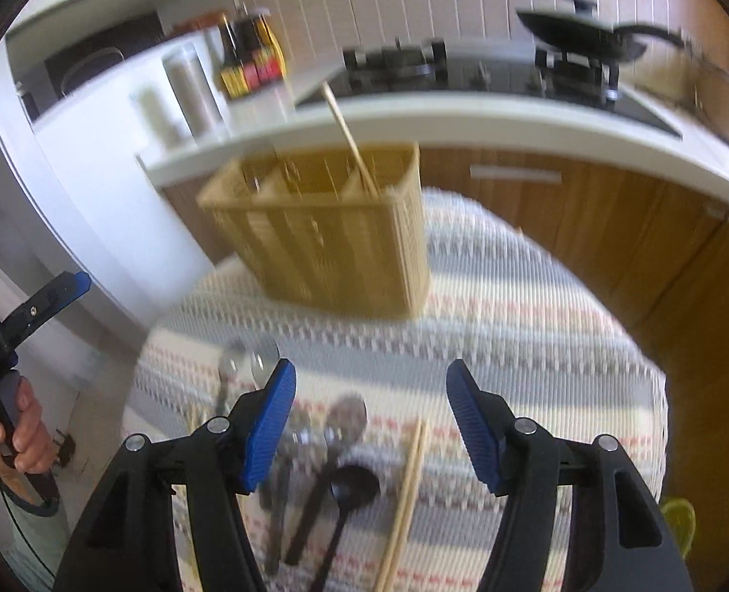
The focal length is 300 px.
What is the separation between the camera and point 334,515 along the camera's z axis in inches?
7.68

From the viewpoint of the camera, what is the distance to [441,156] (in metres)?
0.387

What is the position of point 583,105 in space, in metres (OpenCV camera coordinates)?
(0.350, -0.306, 0.315)

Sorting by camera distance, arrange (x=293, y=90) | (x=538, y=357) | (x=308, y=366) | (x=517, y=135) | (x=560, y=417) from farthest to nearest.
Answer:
1. (x=293, y=90)
2. (x=517, y=135)
3. (x=308, y=366)
4. (x=538, y=357)
5. (x=560, y=417)

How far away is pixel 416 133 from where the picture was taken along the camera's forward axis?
0.356 metres

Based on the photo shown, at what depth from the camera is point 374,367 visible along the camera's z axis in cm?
26.5

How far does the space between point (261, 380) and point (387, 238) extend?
0.189m

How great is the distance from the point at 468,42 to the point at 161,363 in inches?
40.29

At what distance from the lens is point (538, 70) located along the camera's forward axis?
435mm

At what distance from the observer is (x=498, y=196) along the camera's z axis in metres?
0.423

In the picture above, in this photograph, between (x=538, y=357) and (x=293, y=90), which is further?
(x=293, y=90)

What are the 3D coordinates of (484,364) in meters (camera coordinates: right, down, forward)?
(0.103, 0.060, 0.242)

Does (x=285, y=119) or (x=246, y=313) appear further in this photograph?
(x=285, y=119)

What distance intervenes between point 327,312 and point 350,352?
5.3cm

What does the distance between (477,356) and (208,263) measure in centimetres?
71.4

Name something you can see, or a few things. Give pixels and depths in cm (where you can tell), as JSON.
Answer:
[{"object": "black pan", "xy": [581, 39]}, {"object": "white kitchen counter", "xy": [472, 116], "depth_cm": 31.6}, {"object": "tan slatted utensil holder", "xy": [326, 233], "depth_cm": 20.7}, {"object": "silver spoon", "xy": [347, 416], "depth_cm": 24.4}, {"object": "striped tablecloth", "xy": [521, 328], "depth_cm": 25.1}, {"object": "gas hob", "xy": [472, 72]}]

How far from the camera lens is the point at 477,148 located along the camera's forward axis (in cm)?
35.9

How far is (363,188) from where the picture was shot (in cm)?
22.6
